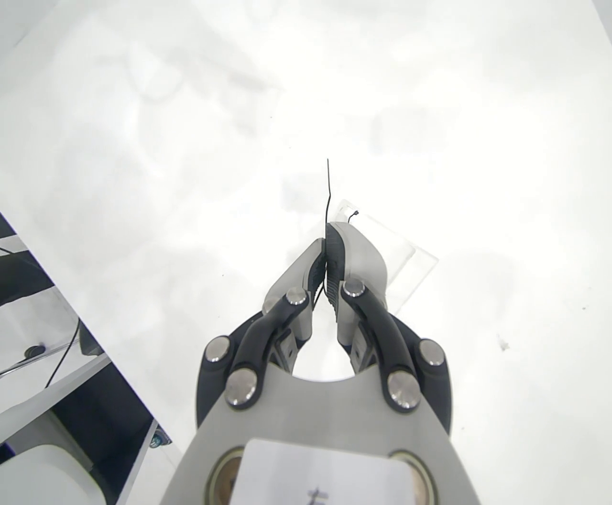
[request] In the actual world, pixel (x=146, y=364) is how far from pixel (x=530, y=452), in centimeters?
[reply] 45.1 centimeters.
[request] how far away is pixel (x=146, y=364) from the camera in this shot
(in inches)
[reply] 10.4 inches.
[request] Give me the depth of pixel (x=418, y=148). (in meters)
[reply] 0.201 meters.
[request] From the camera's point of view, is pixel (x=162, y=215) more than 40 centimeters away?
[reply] Nope.
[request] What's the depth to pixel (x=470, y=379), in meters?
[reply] 0.225 meters.
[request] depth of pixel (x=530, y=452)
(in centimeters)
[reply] 22.8 centimeters.
